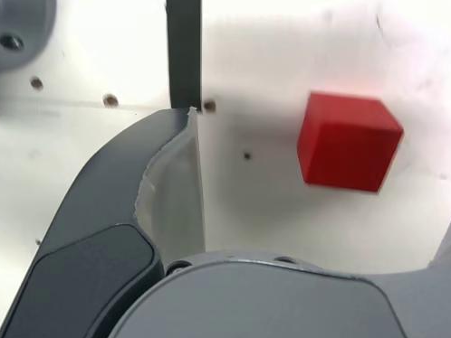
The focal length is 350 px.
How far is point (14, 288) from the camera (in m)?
0.350
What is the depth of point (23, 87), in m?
0.235
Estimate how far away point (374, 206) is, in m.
0.238
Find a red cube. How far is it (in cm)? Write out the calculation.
Pixel: (350, 135)
Endpoints: (300, 136), (396, 148)
Apparent size = sqrt((396 - 300)**2 + (148 - 136)**2) = 97 px
Real size ~ 5.1 cm
Depth = focal length * real size / apparent size = 350 * 5.1 / 97 = 18.4 cm
